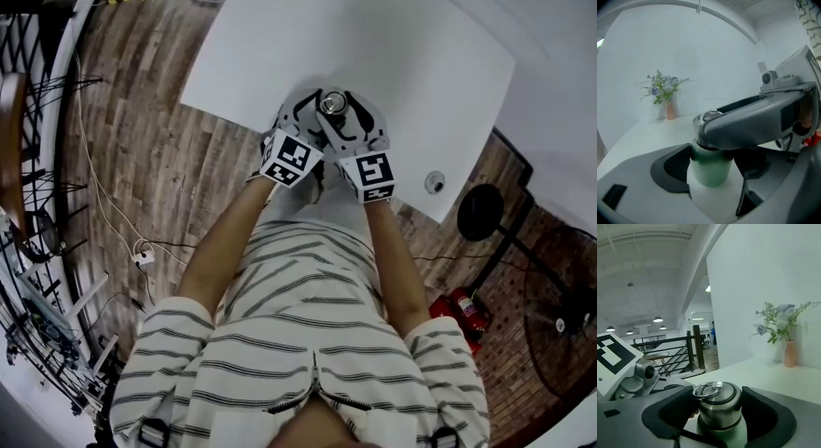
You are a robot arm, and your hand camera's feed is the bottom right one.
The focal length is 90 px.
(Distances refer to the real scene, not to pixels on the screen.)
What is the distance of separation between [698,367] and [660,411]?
2.395 meters

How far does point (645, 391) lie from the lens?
0.085m

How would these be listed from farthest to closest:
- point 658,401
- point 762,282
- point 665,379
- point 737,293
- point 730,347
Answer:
point 730,347
point 737,293
point 762,282
point 665,379
point 658,401

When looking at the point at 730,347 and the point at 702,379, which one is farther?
the point at 730,347

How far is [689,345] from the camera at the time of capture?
2.267 metres

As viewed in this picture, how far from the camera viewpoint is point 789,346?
32.6cm

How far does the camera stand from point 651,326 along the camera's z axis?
182.72 inches

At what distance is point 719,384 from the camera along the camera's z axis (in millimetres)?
101

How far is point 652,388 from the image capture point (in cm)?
10.0

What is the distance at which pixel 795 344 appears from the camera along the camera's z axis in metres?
0.323

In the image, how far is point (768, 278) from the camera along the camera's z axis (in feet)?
1.368

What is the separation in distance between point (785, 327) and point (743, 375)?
269mm

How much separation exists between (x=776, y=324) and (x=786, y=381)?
0.230 metres

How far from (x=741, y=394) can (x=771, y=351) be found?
494 mm

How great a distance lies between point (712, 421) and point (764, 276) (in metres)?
0.671

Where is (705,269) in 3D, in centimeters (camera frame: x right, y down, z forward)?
(-7.5, -119.3, 143.6)

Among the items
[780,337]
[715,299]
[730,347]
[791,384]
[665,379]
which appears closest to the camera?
[665,379]

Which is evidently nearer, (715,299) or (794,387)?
(794,387)

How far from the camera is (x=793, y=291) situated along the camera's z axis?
0.306 metres

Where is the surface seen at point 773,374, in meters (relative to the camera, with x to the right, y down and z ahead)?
(0.277, 0.163, 0.309)

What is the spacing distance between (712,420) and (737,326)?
0.723 metres

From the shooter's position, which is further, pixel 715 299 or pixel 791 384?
pixel 715 299

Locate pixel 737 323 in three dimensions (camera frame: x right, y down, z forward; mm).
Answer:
(237, -110, 734)
